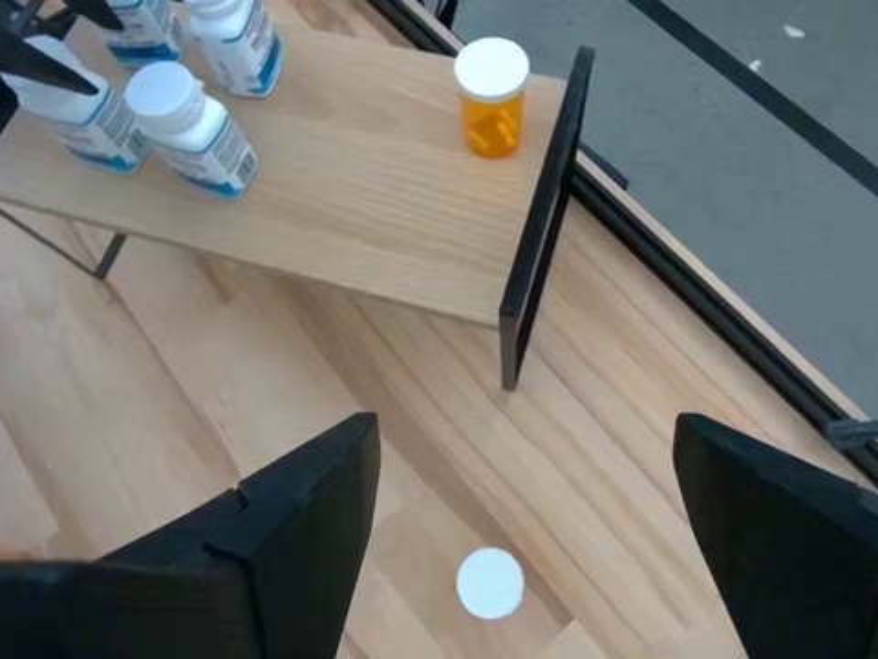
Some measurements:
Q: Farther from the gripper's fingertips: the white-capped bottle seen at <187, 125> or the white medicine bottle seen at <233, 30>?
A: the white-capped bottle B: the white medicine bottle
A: B: the white medicine bottle
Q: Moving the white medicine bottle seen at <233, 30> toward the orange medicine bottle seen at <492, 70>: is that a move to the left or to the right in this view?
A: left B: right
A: B: right
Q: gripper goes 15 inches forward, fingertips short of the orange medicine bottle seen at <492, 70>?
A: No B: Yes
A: A: No
